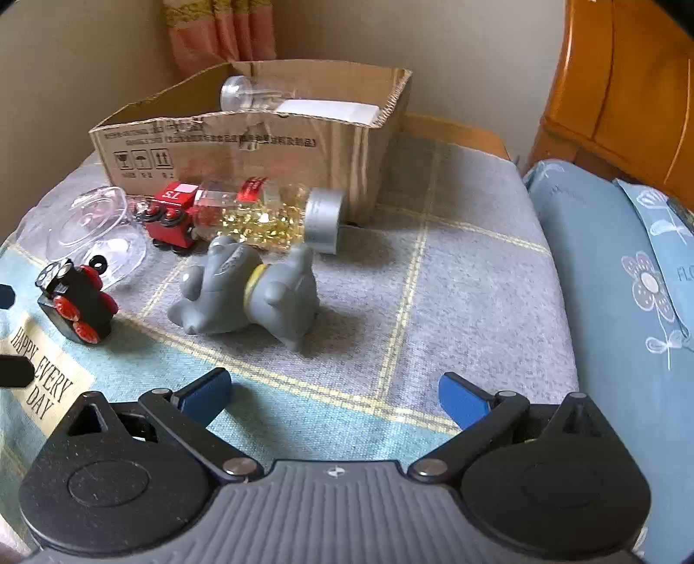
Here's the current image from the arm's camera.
<question>Please compute the straight-line distance between the glitter bottle at [265, 217] and the spot at [445, 126]. Roughly is fine. Reply in plain English.</question>
<answer>A string stretched from the glitter bottle at [265, 217] to the spot at [445, 126] would measure 316 millimeters.</answer>
<question>Where in the image can you see a cardboard box?</question>
<answer>[260, 148]</answer>
<question>How far off is the spot at [560, 212] from whoever took this picture? Roughly is fine. Reply in plain English.</question>
<answer>The spot at [560, 212] sits 444 millimeters from the camera.</answer>
